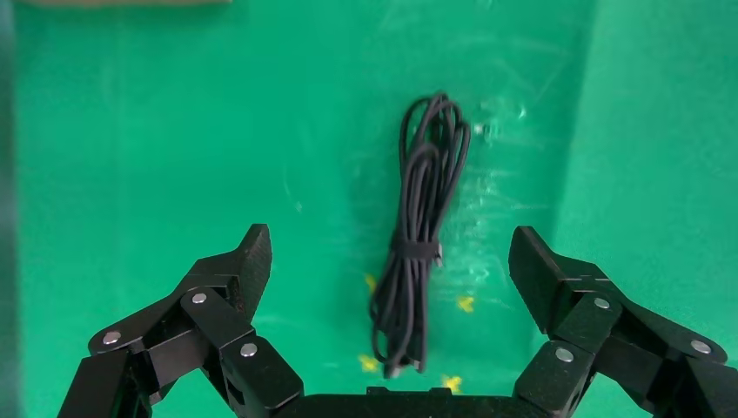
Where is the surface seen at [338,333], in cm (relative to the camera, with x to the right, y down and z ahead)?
(-2.3, 9.0, 28.4)

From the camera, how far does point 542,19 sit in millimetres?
227

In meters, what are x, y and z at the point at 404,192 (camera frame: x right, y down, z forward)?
(0.022, -0.013, 0.240)

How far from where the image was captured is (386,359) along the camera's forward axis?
27.1 centimetres

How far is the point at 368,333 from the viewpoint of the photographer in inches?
10.97

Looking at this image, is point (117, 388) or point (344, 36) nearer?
point (117, 388)

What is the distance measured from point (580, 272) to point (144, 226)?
1.020 feet

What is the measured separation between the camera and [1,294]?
1.128 feet

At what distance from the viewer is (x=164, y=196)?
0.976ft

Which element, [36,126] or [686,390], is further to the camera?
[36,126]

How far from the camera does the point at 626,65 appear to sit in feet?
0.727

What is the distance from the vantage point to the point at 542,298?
0.421 ft

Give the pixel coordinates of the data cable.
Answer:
(422, 235)

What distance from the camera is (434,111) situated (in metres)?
0.236

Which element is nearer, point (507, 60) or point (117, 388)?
point (117, 388)

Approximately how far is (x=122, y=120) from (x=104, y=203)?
0.231 ft

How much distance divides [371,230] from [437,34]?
5.33 inches

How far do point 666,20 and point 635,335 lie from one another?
20.7cm
